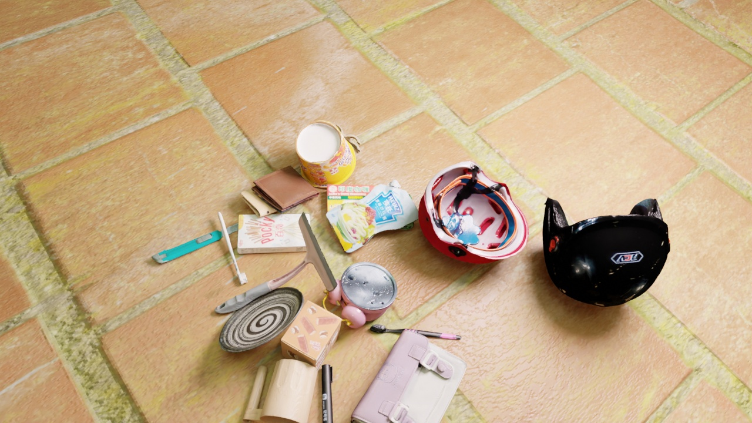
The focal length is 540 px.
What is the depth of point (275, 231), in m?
1.168
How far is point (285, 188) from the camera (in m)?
1.202
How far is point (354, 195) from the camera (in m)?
1.237
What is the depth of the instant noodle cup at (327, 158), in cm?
124.5
